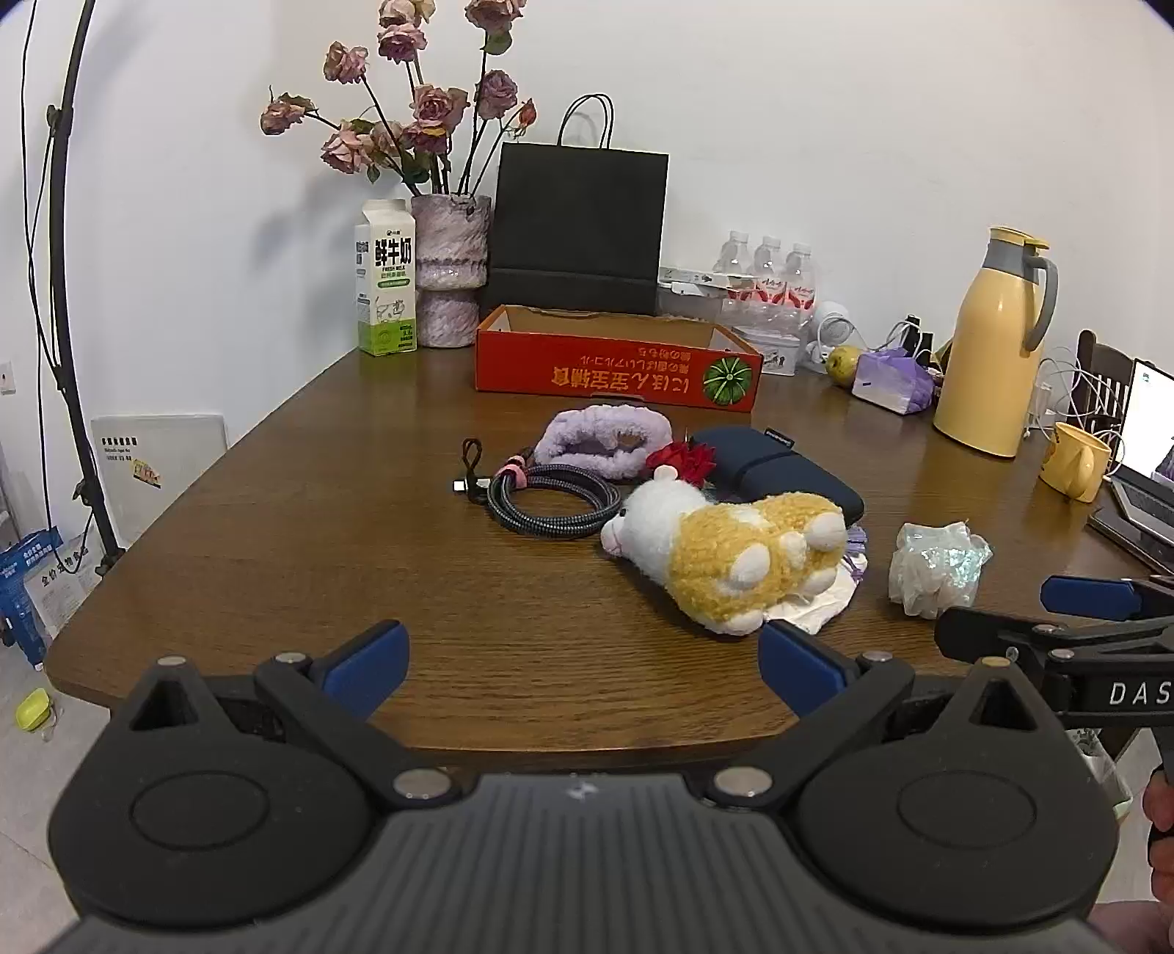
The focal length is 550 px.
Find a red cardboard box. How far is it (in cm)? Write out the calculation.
Location: (527, 352)
Edge pixels: (476, 345), (761, 369)
Size in the image = √((761 - 476)² + (369 - 345)²) = 286 px
True size ≈ 32.1 cm
Distance = focal length · true size / size in the image = 550 · 32.1 / 286 = 61.7 cm
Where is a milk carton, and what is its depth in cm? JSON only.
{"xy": [385, 236], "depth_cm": 67.7}
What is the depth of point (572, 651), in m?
0.252
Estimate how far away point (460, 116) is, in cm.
59.1
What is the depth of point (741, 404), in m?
0.611
